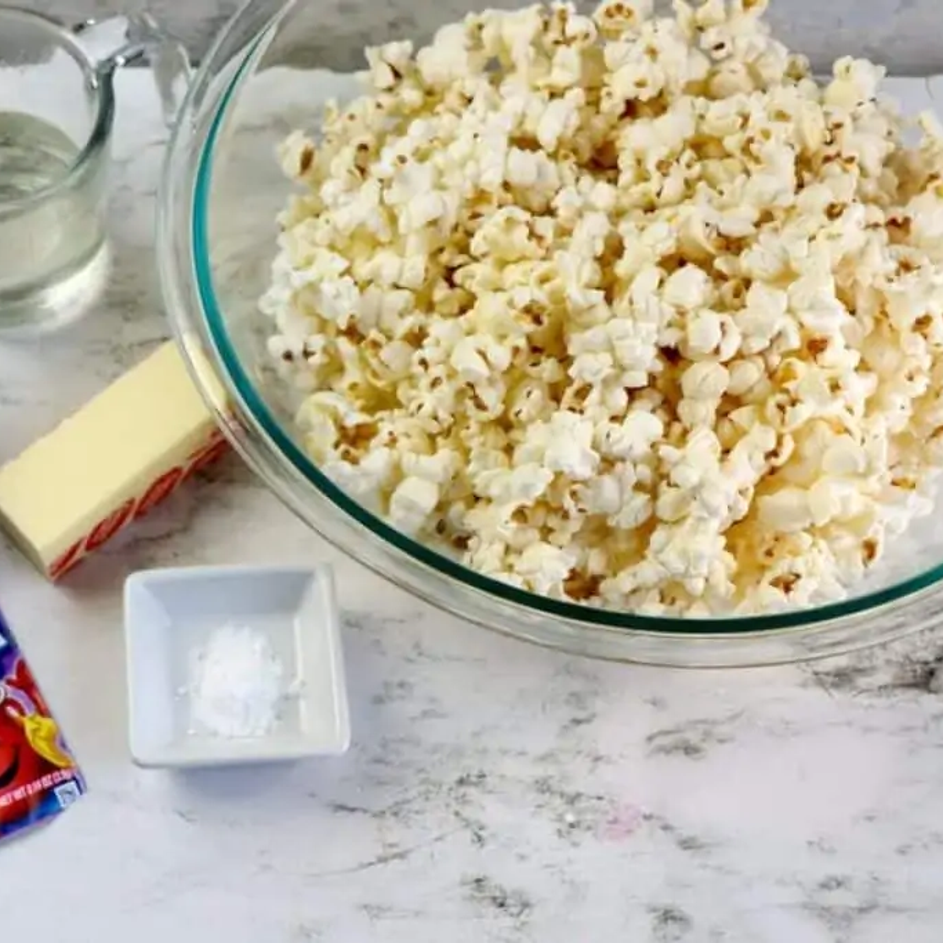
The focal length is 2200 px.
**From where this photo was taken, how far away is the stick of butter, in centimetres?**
Roughly 80.2 cm.

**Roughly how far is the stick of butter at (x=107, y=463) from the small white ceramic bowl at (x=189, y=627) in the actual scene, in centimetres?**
I get 6.7 cm.

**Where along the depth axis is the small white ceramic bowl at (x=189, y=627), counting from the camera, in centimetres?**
That's 80.3 cm.

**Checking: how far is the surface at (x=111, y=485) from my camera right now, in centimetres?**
Estimated at 79.7 cm.

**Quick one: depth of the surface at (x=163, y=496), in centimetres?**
Roughly 83.2 cm.

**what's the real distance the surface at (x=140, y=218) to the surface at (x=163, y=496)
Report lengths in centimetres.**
Roughly 12.8 cm in a straight line.

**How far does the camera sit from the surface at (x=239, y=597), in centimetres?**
It's 80.2 cm away.

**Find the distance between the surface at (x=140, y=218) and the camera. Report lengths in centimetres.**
It's 89.4 cm away.

